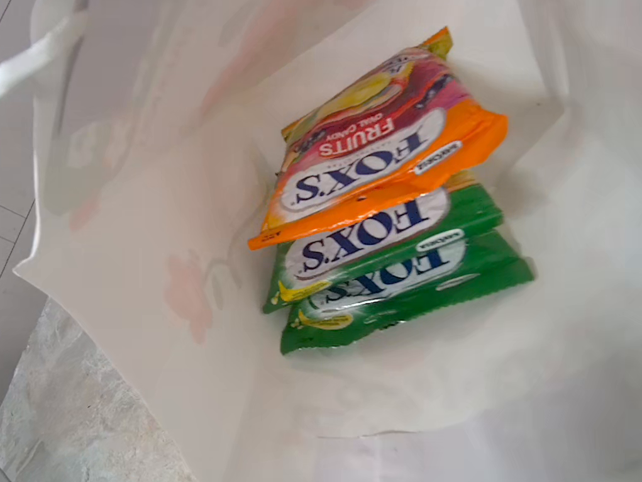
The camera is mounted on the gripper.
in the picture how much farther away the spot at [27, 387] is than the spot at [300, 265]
24.8 centimetres.
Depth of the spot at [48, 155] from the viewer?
11.4 centimetres.
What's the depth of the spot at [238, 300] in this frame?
24.4 centimetres.
